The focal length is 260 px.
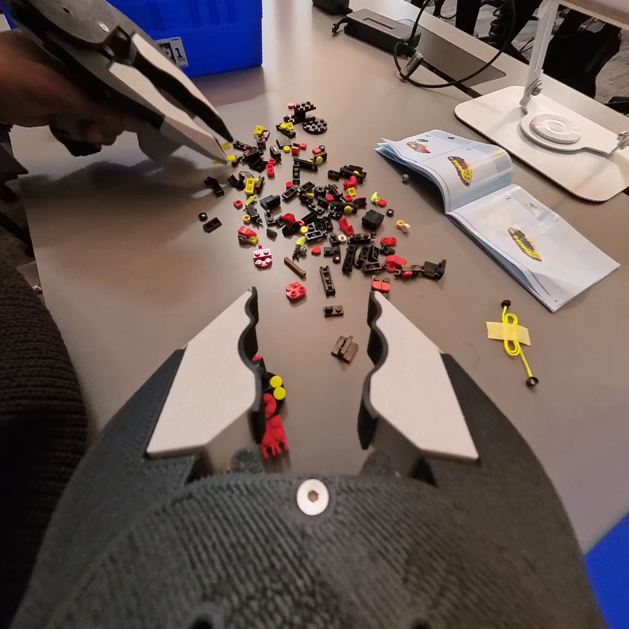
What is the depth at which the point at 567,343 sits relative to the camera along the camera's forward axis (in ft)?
0.712

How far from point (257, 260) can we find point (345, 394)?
0.136 metres

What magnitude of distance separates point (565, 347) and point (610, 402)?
4.6 centimetres

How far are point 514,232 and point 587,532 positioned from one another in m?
0.243

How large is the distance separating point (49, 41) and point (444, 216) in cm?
33.7

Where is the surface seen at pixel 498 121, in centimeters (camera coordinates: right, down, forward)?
(25.4, -26.7, 36.5)

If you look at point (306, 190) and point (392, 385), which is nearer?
point (392, 385)

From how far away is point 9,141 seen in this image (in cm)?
30.6

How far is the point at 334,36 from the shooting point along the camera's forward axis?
1.558 ft

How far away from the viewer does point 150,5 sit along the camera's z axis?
30.2 cm

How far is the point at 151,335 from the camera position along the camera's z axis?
0.203 m

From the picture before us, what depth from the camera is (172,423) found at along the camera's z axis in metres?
0.067

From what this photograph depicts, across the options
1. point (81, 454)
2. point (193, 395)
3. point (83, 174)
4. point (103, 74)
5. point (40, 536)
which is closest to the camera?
point (193, 395)

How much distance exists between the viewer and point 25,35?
0.638 feet

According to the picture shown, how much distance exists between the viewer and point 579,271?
9.78 inches

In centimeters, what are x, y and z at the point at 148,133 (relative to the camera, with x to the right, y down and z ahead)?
(-15.2, -16.5, 24.1)

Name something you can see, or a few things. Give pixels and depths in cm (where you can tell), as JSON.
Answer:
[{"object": "part-built red-and-black model", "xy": [272, 415]}, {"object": "open instruction booklet", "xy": [493, 211], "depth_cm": 28.0}, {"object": "grey table", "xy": [136, 289], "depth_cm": 22.1}, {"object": "blue bin", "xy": [211, 41], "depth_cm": 35.5}]

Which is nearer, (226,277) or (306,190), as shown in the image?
(226,277)
